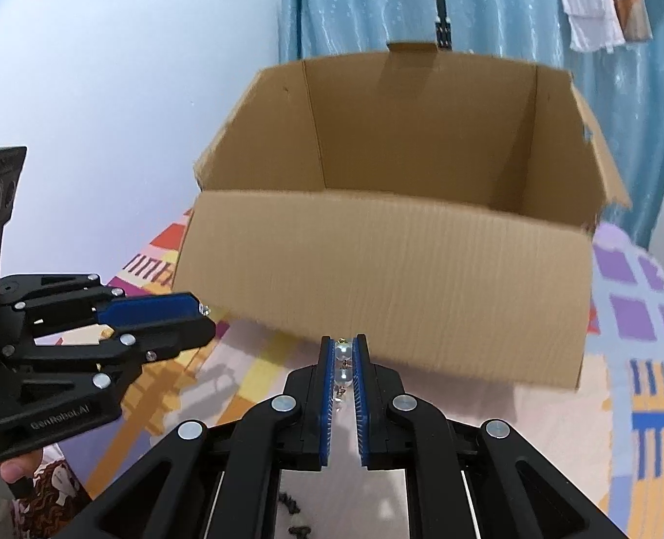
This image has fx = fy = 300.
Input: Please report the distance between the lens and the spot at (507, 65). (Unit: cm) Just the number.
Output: 24.0
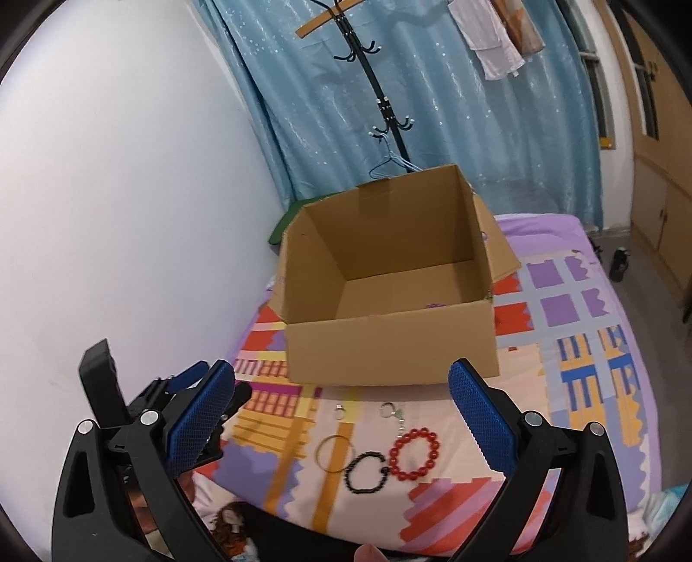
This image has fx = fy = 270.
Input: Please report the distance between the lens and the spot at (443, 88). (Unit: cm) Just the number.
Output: 89.1
